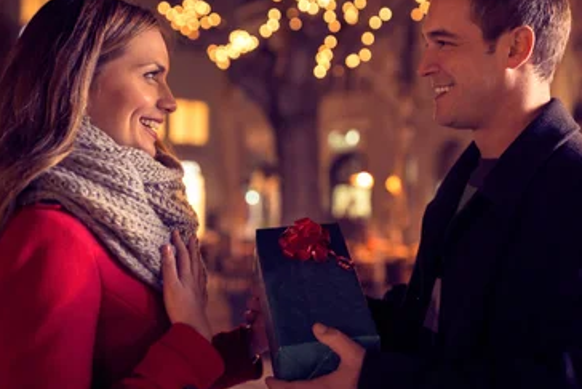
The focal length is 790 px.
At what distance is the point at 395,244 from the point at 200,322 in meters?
14.3

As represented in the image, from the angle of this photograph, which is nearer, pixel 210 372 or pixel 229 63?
pixel 210 372

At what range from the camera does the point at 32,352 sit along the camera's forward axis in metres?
1.66

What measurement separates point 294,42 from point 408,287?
28.1 ft

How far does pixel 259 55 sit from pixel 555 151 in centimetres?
959

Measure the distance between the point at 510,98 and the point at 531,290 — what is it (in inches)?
21.9

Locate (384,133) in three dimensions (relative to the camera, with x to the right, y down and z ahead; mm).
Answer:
(3249, -2111, 27378)

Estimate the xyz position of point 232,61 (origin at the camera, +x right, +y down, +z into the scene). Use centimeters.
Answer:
(-82, -189, 1136)

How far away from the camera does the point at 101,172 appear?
6.37 ft

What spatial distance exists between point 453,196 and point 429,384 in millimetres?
817

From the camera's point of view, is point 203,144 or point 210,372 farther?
point 203,144

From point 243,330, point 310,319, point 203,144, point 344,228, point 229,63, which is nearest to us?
point 310,319

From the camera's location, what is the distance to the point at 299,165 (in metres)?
11.3

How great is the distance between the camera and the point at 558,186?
1.80 metres

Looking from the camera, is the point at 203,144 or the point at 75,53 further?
the point at 203,144

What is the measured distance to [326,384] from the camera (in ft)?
5.81

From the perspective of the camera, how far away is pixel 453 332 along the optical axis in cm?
186

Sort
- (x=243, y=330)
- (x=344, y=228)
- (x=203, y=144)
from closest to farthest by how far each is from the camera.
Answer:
(x=243, y=330)
(x=344, y=228)
(x=203, y=144)

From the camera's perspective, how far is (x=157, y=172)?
2091 mm

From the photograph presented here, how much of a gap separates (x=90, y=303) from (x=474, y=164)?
4.01 feet

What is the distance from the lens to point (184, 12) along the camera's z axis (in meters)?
10.2

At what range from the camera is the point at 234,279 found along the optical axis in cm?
1436

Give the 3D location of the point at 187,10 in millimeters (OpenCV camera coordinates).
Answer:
(-1292, -2319, 10120)
